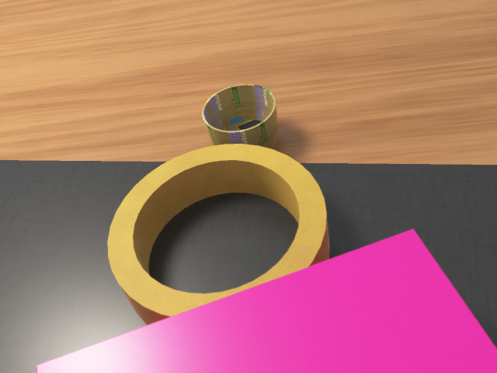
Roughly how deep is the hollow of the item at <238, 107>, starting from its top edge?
23 mm
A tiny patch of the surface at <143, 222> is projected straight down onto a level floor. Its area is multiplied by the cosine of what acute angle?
90 deg
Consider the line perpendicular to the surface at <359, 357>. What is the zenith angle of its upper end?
0 deg
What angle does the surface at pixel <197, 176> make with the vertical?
0 deg
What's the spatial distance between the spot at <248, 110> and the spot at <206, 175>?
61 mm
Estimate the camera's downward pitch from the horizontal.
46 deg
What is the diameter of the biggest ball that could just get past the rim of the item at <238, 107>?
38 mm
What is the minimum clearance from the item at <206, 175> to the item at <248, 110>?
7 mm
